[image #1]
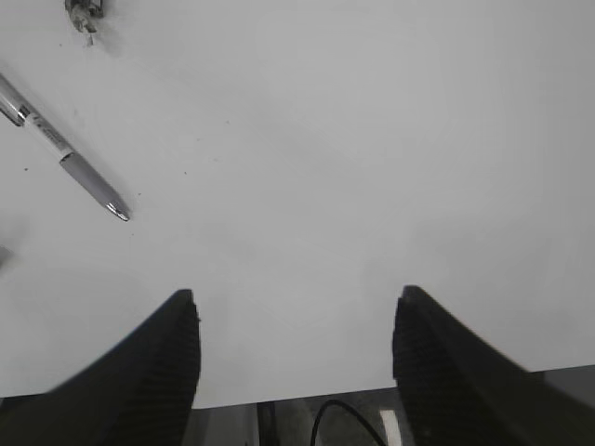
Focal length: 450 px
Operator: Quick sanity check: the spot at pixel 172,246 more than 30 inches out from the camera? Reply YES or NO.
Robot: NO
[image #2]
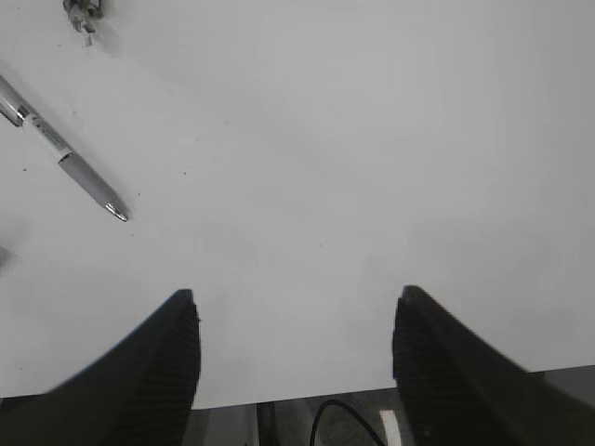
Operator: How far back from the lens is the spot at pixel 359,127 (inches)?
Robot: 12.4 inches
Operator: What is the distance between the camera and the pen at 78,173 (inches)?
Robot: 11.7 inches
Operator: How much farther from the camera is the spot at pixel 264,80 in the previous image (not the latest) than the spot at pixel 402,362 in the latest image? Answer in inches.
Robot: 7.6 inches
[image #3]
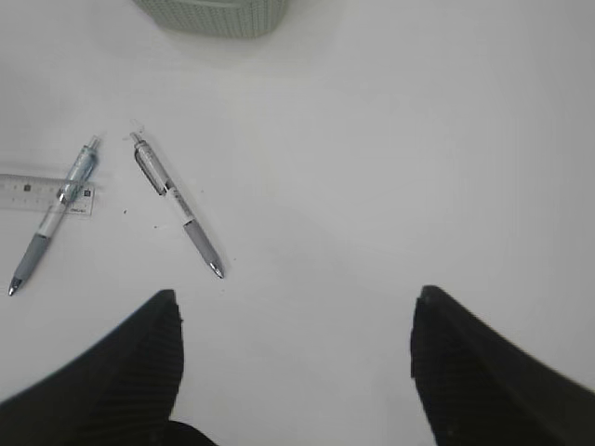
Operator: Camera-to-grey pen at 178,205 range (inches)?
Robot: 15.5 inches
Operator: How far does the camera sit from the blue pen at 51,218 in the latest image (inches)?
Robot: 15.3 inches
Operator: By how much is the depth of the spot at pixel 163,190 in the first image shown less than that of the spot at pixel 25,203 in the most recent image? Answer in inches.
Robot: 3.3 inches
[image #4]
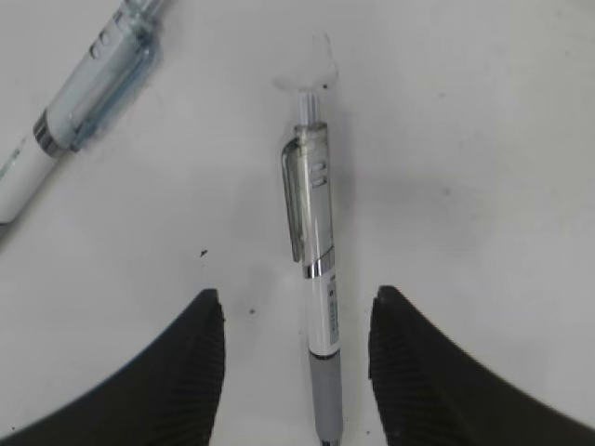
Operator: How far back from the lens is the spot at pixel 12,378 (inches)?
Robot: 7.2 inches
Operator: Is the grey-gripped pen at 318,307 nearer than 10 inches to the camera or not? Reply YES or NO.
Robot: YES
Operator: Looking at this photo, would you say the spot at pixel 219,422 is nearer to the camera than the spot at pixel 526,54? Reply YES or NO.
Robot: NO
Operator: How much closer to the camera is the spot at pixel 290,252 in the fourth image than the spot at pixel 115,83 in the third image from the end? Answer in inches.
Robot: 5.4 inches
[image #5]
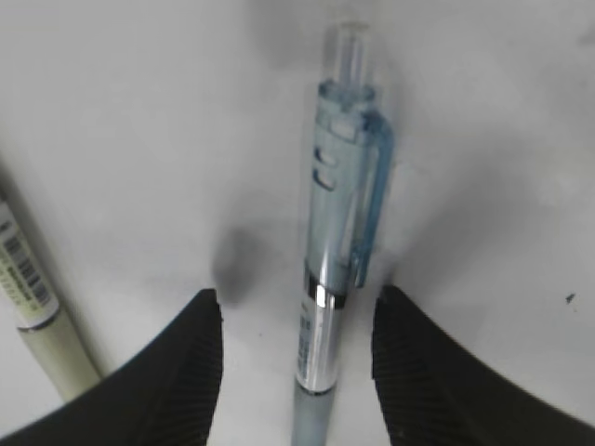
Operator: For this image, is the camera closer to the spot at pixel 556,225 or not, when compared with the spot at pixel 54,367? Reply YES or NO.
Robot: YES
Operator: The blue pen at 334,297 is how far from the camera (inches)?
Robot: 4.3 inches
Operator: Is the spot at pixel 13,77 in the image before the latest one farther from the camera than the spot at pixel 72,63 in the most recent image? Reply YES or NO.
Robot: YES
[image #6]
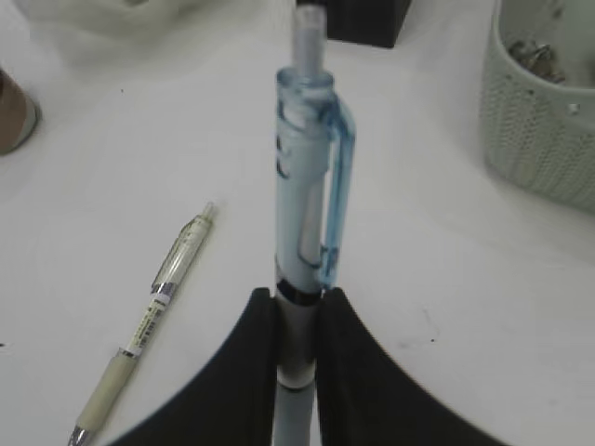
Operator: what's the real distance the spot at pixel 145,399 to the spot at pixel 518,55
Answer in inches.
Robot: 11.4 inches
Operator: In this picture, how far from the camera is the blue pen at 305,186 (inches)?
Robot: 3.8 inches
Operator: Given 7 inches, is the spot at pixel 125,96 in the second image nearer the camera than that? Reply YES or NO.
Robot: NO
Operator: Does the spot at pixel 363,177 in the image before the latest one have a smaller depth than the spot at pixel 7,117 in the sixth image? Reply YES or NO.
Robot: YES
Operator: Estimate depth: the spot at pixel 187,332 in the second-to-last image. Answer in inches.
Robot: 3.7 inches
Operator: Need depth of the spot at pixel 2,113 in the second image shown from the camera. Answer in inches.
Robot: 11.6 inches
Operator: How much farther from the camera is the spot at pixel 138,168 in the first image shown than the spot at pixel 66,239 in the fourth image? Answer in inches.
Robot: 5.8 inches
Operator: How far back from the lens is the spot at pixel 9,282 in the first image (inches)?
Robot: 12.3 inches
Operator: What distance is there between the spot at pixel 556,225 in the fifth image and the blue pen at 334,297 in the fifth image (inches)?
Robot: 2.1 inches
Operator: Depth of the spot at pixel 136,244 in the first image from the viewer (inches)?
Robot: 12.4 inches
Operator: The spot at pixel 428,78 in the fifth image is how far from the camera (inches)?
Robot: 3.5 inches
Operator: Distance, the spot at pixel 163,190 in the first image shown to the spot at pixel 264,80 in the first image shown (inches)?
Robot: 4.0 inches
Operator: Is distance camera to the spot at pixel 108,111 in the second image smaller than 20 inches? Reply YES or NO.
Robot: YES
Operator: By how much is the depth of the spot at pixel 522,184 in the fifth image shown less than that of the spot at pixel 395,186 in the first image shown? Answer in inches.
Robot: 8.8 inches
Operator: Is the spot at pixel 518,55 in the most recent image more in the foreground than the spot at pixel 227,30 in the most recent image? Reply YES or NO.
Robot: YES
